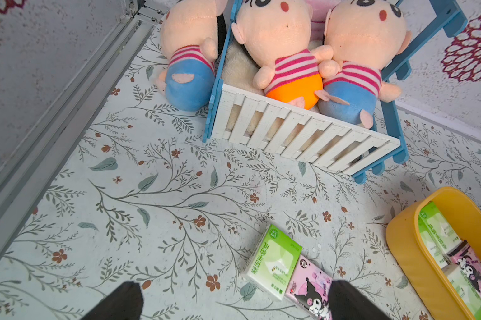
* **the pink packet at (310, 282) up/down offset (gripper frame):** down 15.1 centimetres
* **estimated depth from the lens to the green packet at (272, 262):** 26.7 centimetres
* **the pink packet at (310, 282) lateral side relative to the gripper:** right
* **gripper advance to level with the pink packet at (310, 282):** 11.9 centimetres
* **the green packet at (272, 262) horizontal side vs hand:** right
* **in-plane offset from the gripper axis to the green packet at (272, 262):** right 4.1 centimetres, down 12.8 centimetres
